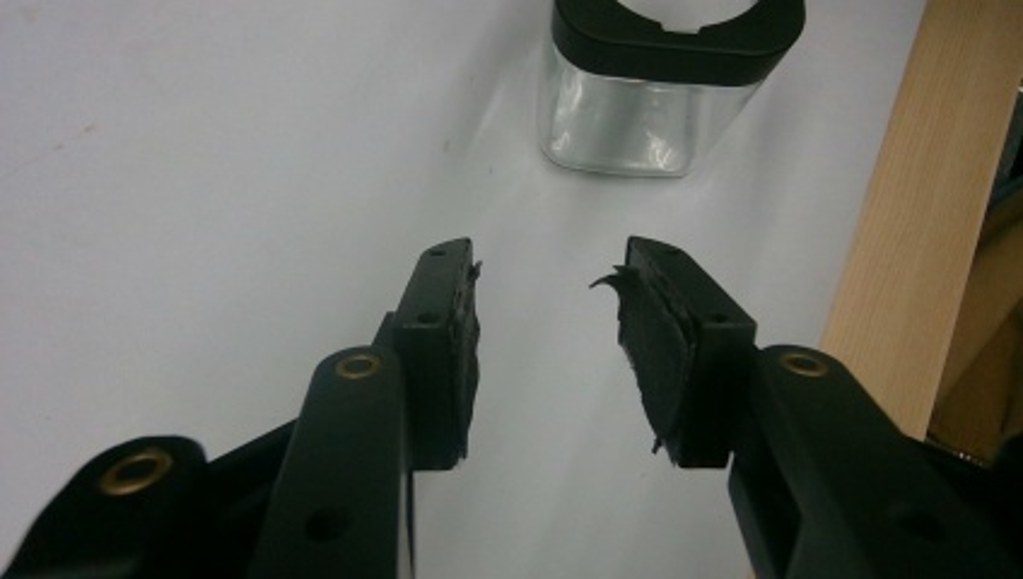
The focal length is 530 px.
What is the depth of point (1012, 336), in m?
0.24
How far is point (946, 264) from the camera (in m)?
0.23
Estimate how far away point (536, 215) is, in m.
0.22
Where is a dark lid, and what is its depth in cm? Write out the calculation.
Pixel: (616, 44)
Opposite edges: (556, 43), (790, 43)
Span in pixels = 790 - 556 = 234 px
True span ≈ 6.7 cm
Distance from the camera = focal length * true span / span in pixels = 530 * 6.7 / 234 = 15.2 cm
